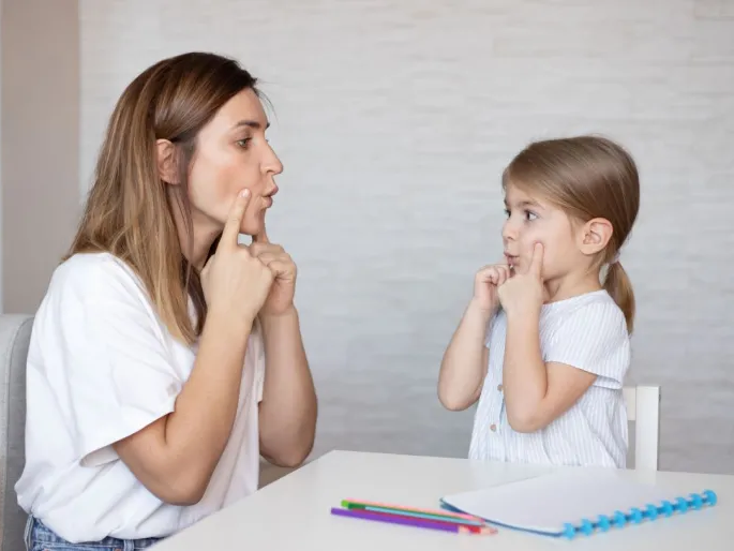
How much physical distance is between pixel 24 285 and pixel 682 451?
6.87 ft

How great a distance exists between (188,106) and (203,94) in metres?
0.03

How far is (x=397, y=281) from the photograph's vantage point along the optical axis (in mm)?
3316

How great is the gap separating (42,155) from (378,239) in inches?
42.7

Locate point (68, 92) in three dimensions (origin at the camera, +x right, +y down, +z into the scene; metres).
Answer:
(-0.98, -0.60, 3.33)

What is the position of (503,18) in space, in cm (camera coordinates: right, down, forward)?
(44, -83, 326)

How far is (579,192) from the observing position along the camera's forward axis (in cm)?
160

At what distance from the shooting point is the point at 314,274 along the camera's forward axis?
11.0 feet

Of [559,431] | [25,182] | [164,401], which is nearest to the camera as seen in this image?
[164,401]

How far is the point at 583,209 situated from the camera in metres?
1.60

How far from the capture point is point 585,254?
5.33 ft

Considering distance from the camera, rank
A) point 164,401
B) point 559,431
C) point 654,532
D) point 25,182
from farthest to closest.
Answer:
point 25,182, point 559,431, point 164,401, point 654,532

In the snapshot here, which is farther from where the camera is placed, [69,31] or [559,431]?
[69,31]

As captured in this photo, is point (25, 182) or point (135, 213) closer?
point (135, 213)

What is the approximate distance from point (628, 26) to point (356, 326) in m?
1.30

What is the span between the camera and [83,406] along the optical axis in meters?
1.24

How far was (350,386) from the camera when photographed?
3368mm

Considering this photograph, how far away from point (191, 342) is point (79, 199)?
2148 millimetres

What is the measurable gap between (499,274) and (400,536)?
0.82 metres

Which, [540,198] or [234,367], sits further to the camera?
[540,198]

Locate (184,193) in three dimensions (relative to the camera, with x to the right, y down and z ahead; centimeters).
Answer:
(-26, -12, 146)

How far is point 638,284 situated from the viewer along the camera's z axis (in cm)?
322

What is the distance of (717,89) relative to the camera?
10.4 ft
